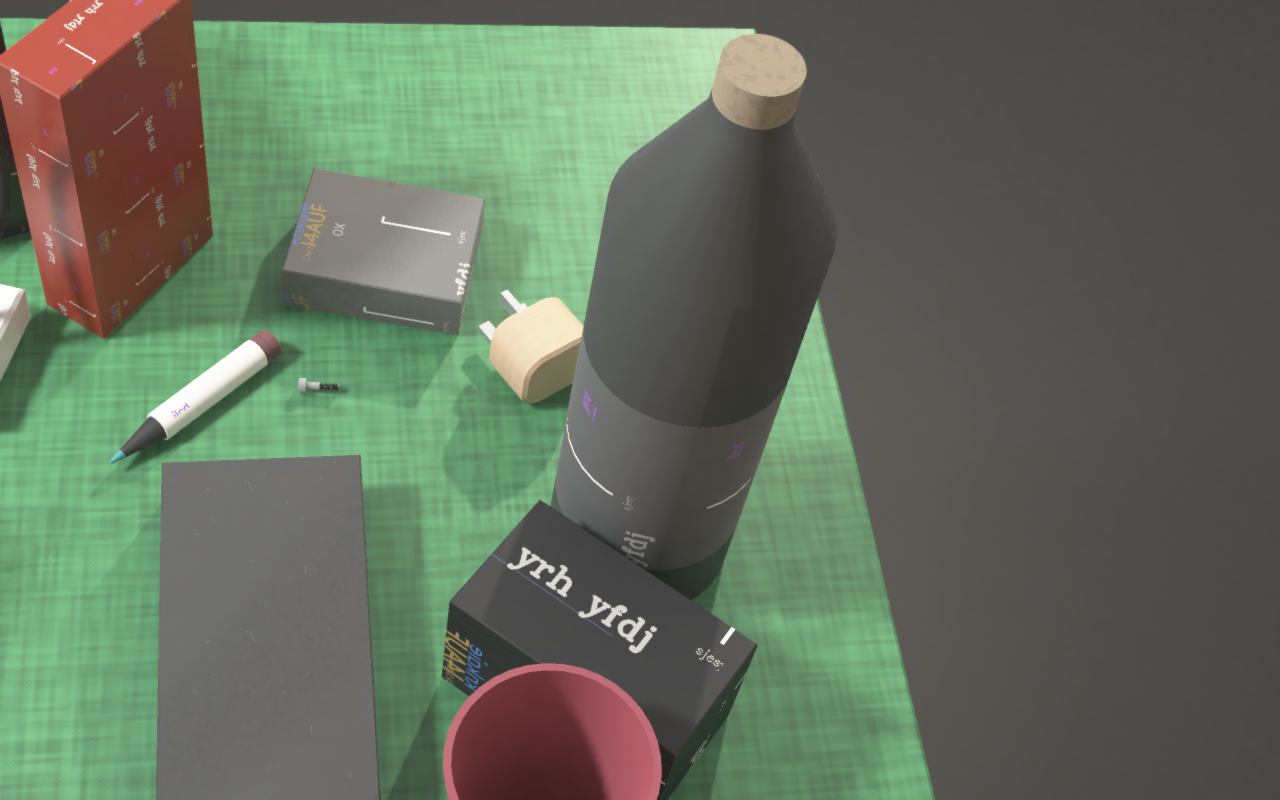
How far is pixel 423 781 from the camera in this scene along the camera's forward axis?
76.0 centimetres

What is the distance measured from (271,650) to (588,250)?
300 millimetres

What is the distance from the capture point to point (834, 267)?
2183 mm

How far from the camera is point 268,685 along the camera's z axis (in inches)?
29.25

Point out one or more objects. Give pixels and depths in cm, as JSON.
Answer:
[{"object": "bottle", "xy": [696, 320], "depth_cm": 64.2}, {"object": "marker", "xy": [203, 393], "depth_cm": 84.2}]

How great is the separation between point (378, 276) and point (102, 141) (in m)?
0.157

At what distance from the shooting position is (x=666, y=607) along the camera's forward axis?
0.743 meters

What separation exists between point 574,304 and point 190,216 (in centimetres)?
20.1

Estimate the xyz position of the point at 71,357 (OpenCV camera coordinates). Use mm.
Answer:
(-279, -21, 860)

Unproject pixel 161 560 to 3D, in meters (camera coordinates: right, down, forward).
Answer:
(-0.210, 0.071, 0.770)

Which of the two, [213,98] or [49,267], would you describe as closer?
[49,267]

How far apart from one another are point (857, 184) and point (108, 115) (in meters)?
1.594

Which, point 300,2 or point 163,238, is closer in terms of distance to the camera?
point 163,238

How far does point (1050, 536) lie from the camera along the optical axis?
1.995 m

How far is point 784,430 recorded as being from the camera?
89.5 cm

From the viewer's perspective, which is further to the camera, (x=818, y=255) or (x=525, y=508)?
(x=525, y=508)

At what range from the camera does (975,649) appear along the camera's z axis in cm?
189.6

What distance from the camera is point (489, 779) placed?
0.728 m
